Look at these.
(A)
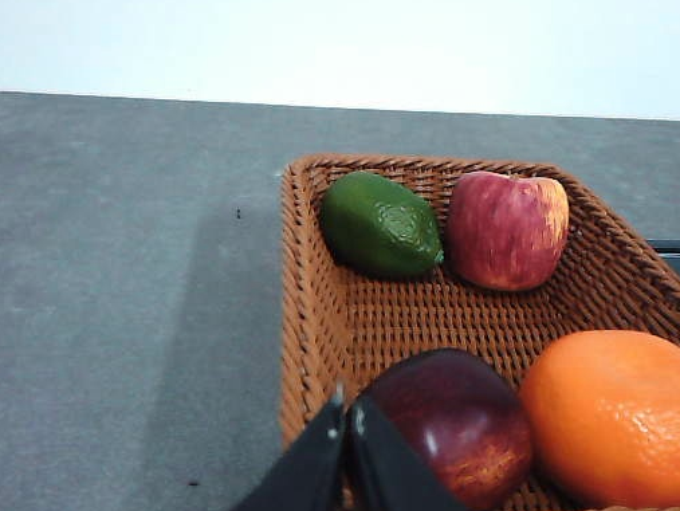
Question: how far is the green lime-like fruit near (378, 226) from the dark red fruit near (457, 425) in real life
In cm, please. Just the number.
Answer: 17.1

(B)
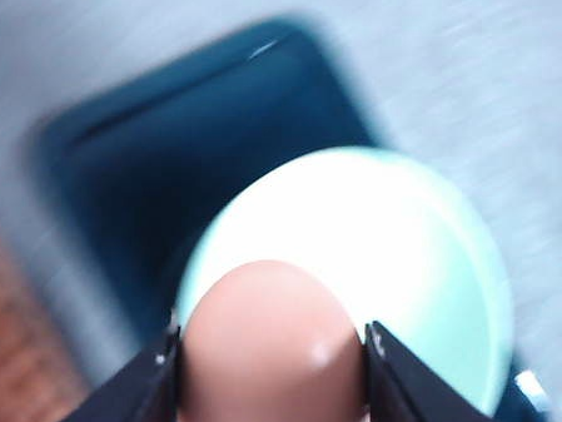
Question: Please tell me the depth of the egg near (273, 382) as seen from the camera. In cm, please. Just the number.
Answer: 10.9

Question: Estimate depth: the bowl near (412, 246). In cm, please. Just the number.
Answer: 27.4

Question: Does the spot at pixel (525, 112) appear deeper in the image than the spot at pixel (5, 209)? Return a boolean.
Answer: true

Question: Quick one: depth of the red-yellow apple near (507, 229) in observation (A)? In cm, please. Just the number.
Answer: 33.6

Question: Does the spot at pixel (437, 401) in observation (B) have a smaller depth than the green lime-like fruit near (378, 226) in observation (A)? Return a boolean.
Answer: true

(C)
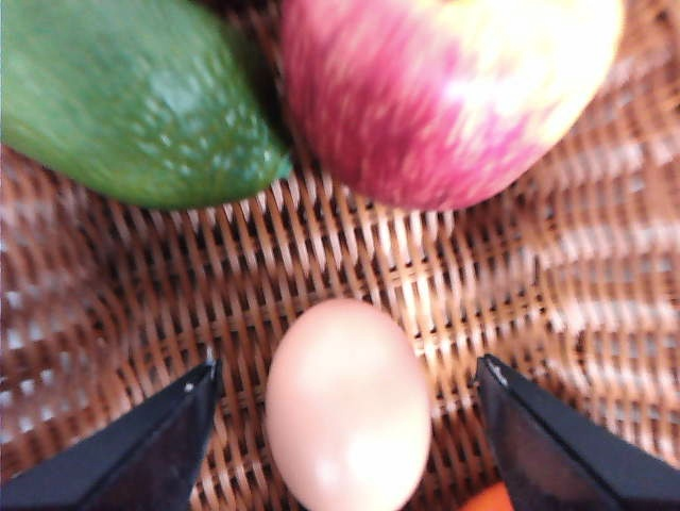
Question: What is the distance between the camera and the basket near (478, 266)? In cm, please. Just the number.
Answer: 15.6

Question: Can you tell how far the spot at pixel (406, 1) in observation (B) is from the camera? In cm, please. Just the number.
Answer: 34.8

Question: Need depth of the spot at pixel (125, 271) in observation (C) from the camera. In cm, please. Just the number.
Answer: 14.6

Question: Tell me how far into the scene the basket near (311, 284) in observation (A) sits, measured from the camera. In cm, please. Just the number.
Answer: 27.5

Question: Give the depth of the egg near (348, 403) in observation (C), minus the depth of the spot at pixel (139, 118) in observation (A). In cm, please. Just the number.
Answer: -53.8

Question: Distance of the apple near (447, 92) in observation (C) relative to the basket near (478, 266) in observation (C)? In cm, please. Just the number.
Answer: 8.3

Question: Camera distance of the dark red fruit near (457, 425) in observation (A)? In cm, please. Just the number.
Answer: 19.9

